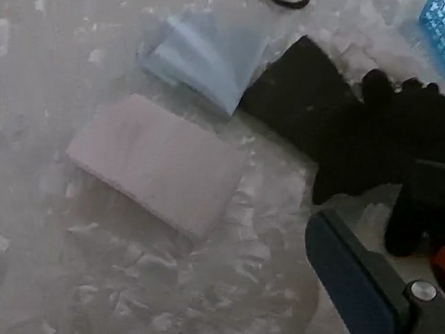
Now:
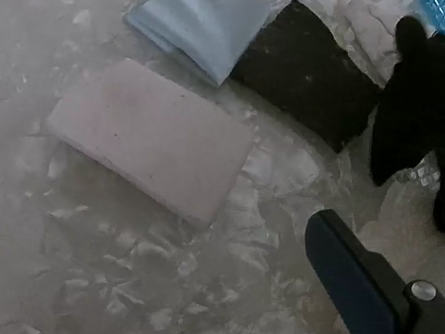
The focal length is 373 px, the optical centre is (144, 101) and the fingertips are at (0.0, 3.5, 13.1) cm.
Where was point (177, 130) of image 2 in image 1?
[177, 155]
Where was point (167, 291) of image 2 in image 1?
[168, 297]
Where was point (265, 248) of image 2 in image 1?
[257, 260]
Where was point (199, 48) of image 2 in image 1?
[204, 82]
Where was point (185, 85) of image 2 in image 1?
[186, 116]
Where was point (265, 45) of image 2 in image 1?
[271, 77]
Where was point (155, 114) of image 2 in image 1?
[158, 141]
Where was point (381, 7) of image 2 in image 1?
[378, 33]
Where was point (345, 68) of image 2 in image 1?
[343, 96]
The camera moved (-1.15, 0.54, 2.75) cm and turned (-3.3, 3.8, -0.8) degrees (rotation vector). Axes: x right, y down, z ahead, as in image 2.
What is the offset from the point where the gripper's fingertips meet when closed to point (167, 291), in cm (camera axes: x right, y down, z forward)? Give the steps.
In image 1: (168, 297)
Lens distortion: large, but it mostly cancels out here
Corrected for the turn = (168, 297) rotated by (3.3, -3.8, 0.8) degrees = (140, 270)
Disparity in x = 140 - 167 = -27 px
Pixels from centre = 140 - 144 = -4 px
Depth = (focal length * move right - pixels from centre * move ahead) / disparity = (373 * (-1.15) - (-4) * 2.75) / (-27) = (-428.95 - (-11)) / (-27) = -417.95 / (-27) = 15.5 cm
Right of the camera ~ 1.0 cm
Down from the camera ~ 8.7 cm
From the fingertips = (right, down, depth) - fingertips = (1.0, 8.7, 15.5) - (0.0, 3.5, 13.1) = (1.0, 5.2, 2.4) cm
If I closed now, would that point be between the fingertips? no
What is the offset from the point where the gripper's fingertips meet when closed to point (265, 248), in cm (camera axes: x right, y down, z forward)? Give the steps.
In image 1: (257, 260)
Lens distortion: large, but it mostly cancels out here
Corrected for the turn = (257, 260) rotated by (3.3, -3.8, 0.8) degrees = (226, 234)
Disparity in x = 226 - 265 = -39 px
Pixels from centre = 226 - 144 = 82 px
Depth = (focal length * move right - pixels from centre * move ahead) / disparity = (373 * (-1.15) - 82 * 2.75) / (-39) = (-428.95 - 225.5) / (-39) = -654.45 / (-39) = 16.8 cm
Right of the camera ~ 6.0 cm
Down from the camera ~ 7.3 cm
From the fingertips = (right, down, depth) - fingertips = (6.0, 7.3, 16.8) - (0.0, 3.5, 13.1) = (6.0, 3.8, 3.7) cm
If I closed now, would that point be between the fingertips? no
